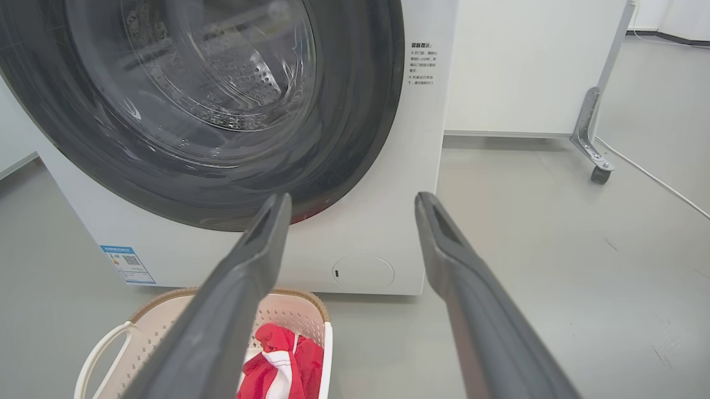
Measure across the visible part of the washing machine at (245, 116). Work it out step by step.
Physical span ≈ 57.1 cm
Edges: (23, 116), (444, 116)
Apparent span = 444 − 23 = 421 px
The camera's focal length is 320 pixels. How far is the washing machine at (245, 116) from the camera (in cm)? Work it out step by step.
Depth = focal length × physical span ÷ apparent span = 320 × 57.1 ÷ 421 = 43.4 cm
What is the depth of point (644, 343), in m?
0.545
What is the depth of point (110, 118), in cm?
43.9
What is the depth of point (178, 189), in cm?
47.4
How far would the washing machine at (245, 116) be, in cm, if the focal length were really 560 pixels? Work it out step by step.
Depth = focal length × physical span ÷ apparent span = 560 × 57.1 ÷ 421 = 76.0 cm
